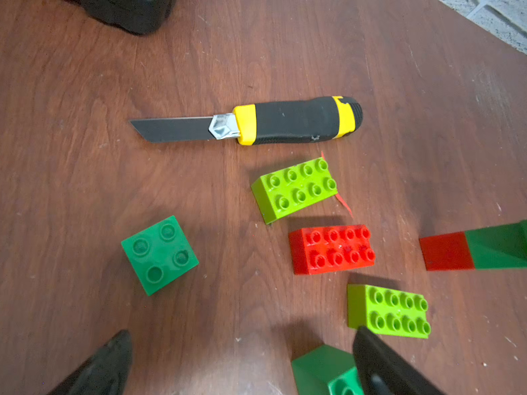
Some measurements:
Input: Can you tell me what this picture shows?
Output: A utility knife and several toy building bricks are spread out on a brown tabletop, with dark gripper fingers at the bottom edge.
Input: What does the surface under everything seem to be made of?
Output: Brown wood or wood laminate
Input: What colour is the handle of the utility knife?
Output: The handle is black and yellow.
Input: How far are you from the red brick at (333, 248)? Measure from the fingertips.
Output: About 100 millimeters.
